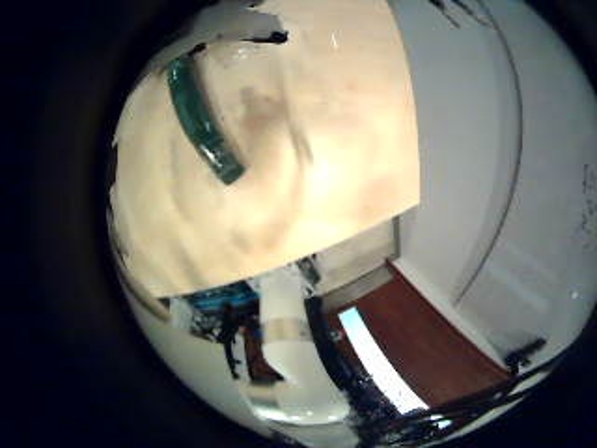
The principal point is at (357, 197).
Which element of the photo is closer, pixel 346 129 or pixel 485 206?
pixel 346 129

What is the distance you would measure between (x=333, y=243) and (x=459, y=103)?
0.727 metres

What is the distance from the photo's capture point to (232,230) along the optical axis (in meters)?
0.166

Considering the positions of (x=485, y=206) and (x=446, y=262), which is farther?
(x=446, y=262)

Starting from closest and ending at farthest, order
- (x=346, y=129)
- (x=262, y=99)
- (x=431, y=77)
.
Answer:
1. (x=262, y=99)
2. (x=346, y=129)
3. (x=431, y=77)

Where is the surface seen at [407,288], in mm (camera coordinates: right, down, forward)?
(513, 947, 1248)

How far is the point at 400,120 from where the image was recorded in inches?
9.13

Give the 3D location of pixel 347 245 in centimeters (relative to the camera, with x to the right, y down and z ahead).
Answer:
(-9.2, 43.0, 120.7)

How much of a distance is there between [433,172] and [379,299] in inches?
51.69

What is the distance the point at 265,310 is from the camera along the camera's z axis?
177 millimetres

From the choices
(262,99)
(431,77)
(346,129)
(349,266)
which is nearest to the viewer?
(262,99)

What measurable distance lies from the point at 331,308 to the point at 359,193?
1562mm

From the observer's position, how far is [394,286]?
4.334 ft

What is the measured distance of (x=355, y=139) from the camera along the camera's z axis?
20.9 centimetres

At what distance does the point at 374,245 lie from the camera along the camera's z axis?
1.357m

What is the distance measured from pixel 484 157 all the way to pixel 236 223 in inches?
31.83

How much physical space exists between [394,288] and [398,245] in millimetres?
471

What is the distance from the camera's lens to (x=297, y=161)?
18.3cm

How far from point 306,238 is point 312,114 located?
0.640 ft

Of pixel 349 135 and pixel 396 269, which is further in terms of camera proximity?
pixel 396 269

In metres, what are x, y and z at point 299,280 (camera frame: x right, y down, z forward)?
(-0.136, 0.193, 0.279)

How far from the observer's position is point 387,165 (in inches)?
9.92

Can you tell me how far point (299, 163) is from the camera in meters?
0.185
